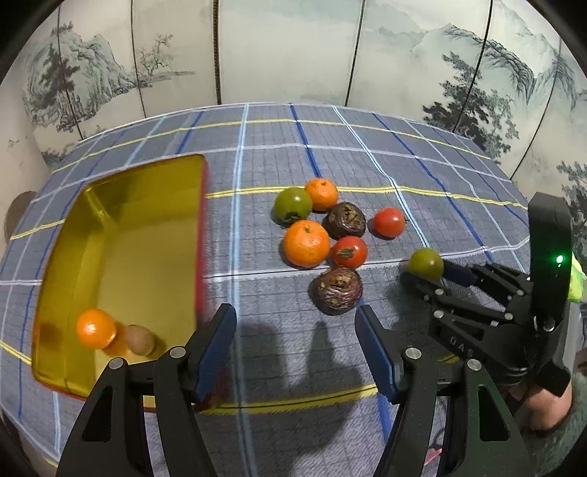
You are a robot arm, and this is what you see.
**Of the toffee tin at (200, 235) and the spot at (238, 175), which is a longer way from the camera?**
The spot at (238, 175).

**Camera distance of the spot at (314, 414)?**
Roughly 12.5cm.

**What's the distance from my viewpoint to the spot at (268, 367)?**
Roughly 14.3cm.

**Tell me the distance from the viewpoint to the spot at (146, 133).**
Roughly 35.7cm.

